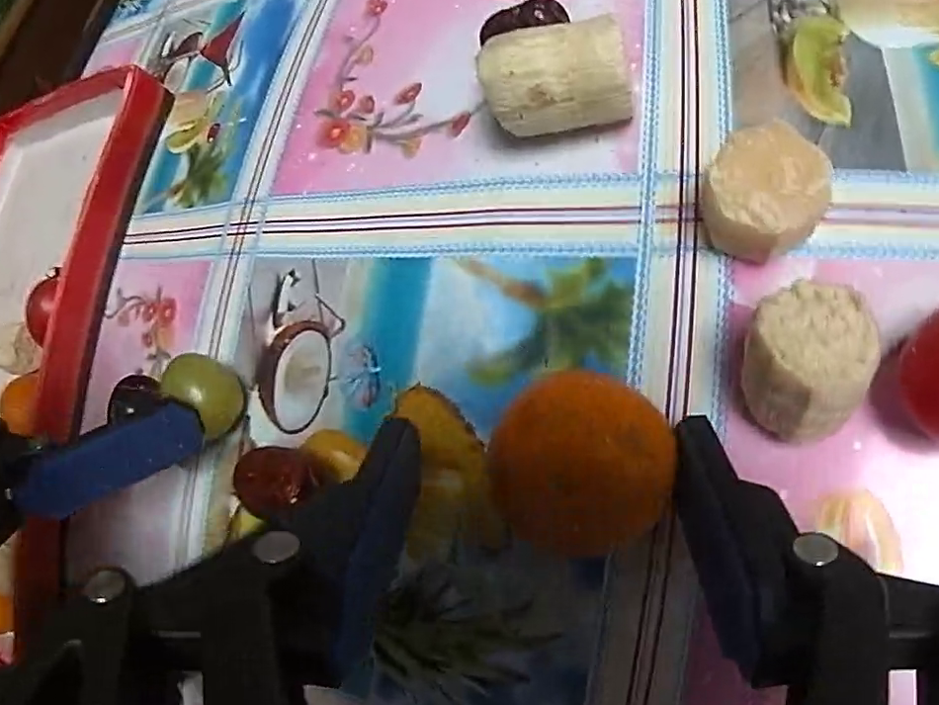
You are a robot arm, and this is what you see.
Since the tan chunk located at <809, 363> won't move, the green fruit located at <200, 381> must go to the right in the image to meet it.
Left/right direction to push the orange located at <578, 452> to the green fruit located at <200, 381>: left.
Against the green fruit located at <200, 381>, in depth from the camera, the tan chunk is closer.
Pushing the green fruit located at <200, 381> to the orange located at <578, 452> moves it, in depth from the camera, closer
